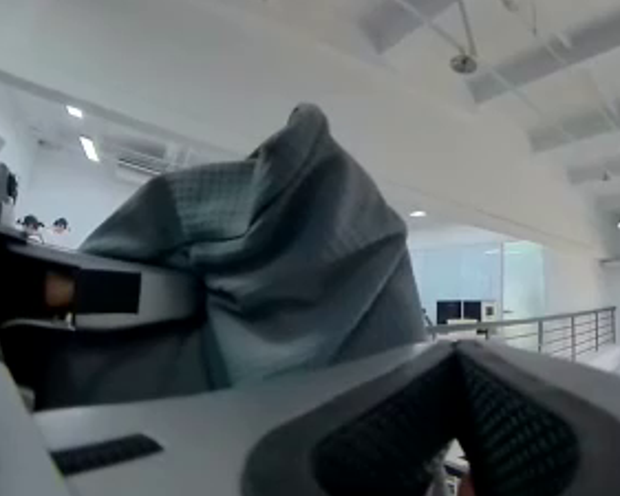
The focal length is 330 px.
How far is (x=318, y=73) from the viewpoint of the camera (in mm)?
2684

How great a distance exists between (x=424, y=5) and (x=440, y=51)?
0.681 metres

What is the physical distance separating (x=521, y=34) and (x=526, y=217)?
2.541m

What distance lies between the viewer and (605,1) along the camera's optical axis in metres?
1.505

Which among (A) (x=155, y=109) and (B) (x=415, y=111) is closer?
(A) (x=155, y=109)

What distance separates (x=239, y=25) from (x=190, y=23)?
37.2cm

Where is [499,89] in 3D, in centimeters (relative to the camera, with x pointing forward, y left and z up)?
(300.3, -201.5, 177.2)

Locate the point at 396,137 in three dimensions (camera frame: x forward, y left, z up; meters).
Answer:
(3.012, -0.771, 1.044)

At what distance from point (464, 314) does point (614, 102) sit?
360.4cm

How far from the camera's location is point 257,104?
2493mm

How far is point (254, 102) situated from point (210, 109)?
33.3cm

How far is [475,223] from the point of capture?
362.6 centimetres

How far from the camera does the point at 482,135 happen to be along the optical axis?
350.0 centimetres

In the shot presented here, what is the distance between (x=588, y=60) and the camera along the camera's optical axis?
6.617 feet

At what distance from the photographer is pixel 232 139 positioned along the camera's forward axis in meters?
2.430

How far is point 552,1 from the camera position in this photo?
176.1 centimetres

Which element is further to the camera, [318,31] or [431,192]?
[431,192]

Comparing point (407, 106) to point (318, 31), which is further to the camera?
point (407, 106)

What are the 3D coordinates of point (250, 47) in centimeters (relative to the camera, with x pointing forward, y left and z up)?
(244.4, 56.5, 149.7)

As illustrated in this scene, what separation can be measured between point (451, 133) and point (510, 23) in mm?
1398

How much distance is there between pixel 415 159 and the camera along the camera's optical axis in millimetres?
3099
